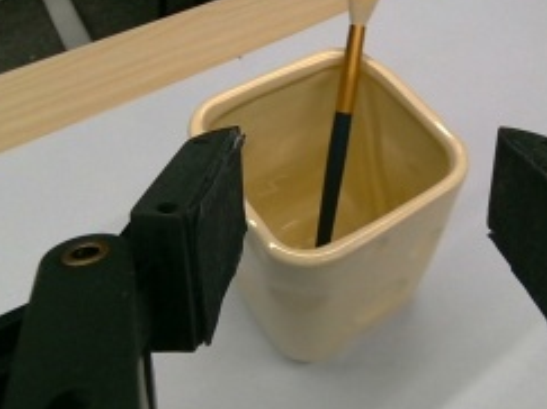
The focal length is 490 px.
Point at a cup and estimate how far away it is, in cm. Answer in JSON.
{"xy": [356, 241], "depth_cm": 14.7}
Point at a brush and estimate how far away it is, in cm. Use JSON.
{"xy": [343, 124], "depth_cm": 19.9}
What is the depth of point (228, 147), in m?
0.098
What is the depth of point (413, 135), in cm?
19.3
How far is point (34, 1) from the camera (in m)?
1.428
